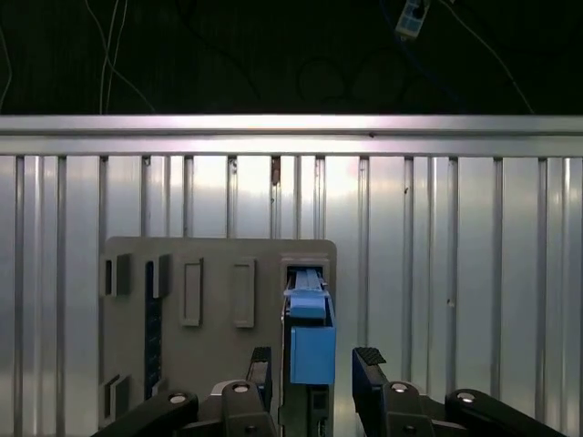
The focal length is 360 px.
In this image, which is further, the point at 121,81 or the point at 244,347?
the point at 121,81

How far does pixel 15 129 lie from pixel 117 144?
96 mm

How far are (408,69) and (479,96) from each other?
239 millimetres

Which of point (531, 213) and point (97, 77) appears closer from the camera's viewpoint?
point (531, 213)

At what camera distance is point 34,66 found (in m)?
1.194

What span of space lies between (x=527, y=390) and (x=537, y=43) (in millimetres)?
1216

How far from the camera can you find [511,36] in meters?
1.124

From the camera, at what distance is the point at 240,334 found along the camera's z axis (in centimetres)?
31.6

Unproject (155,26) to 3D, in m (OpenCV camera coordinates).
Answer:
(-0.441, -0.646, 1.171)

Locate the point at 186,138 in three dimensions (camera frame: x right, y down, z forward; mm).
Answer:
(-95, -78, 329)

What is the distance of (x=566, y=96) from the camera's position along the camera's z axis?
1.117 meters

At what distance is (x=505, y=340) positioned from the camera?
1.049 feet

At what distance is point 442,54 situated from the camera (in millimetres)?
1130

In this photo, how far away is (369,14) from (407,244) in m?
1.072

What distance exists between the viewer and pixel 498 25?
1125mm

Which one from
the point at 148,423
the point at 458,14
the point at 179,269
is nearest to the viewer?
the point at 148,423

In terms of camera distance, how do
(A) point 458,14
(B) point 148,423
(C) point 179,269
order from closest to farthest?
(B) point 148,423, (C) point 179,269, (A) point 458,14

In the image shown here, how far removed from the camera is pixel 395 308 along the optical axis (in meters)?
0.322

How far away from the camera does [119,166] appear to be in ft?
1.085

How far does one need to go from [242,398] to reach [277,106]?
111.9 cm

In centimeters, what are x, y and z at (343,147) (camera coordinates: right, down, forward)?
(4.8, -6.9, 32.4)

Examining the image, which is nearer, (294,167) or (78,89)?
(294,167)

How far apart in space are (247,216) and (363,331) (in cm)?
14.7
